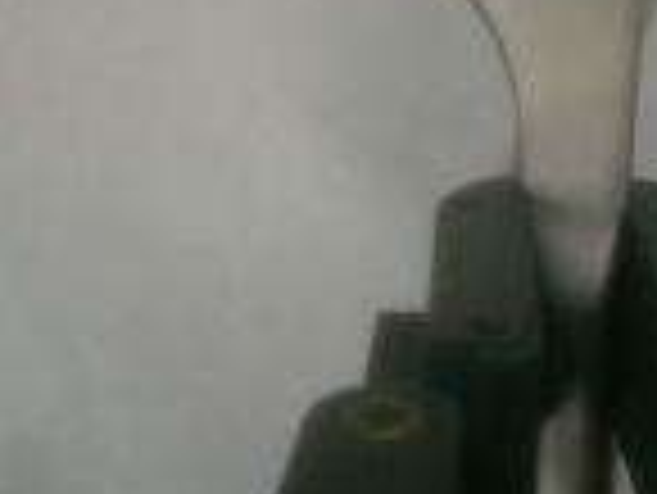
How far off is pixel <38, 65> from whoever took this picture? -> ~177 millimeters
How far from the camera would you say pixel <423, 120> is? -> ~159 millimeters
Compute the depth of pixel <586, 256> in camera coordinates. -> ~86 millimeters
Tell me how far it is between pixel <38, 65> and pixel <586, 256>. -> ~121 millimeters
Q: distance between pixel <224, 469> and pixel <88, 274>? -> ~39 millimeters
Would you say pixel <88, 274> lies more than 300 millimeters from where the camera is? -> nope
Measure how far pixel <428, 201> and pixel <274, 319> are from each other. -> ~31 millimeters
